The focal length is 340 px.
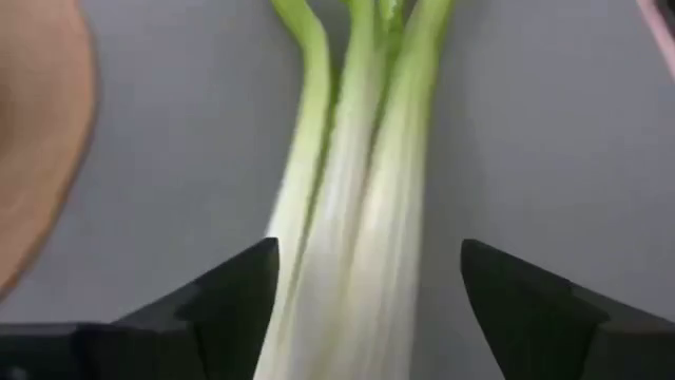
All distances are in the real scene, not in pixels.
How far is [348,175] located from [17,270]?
0.504 feet

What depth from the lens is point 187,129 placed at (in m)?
0.184

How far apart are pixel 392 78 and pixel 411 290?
100mm

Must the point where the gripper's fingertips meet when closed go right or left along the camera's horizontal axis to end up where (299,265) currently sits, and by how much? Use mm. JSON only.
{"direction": "left", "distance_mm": 26}

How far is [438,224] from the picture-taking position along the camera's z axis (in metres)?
0.163

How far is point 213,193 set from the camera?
16.9 centimetres

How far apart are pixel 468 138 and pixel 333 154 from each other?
3.18 inches

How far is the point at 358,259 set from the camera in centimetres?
13.3

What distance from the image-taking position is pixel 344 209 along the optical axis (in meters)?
0.138

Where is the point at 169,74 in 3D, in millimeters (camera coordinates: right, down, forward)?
(-101, -70, 199)

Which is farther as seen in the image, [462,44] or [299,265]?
[462,44]

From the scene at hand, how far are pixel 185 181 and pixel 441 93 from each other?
147mm

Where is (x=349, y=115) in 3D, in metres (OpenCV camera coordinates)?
(0.004, -0.035, 0.154)

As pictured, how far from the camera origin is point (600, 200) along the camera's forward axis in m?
0.170

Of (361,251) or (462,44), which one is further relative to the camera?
(462,44)

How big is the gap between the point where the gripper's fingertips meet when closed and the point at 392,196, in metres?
0.039

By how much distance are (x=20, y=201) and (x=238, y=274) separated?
0.159m

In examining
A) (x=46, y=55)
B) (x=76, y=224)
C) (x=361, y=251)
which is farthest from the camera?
(x=46, y=55)

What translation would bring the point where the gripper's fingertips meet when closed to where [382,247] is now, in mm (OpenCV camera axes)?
(6, 2, 24)

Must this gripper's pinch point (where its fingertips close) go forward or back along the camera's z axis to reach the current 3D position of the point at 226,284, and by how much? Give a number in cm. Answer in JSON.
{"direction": "back", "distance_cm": 3.7}

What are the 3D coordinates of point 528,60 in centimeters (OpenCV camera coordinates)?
(11.5, -8.1, 20.7)

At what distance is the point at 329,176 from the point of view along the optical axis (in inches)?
5.69

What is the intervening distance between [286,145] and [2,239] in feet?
0.453

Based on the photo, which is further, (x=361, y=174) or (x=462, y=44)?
(x=462, y=44)

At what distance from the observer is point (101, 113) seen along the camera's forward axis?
0.614ft

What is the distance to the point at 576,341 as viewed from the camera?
6.1 cm

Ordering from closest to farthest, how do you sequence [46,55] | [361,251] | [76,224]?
[361,251], [76,224], [46,55]
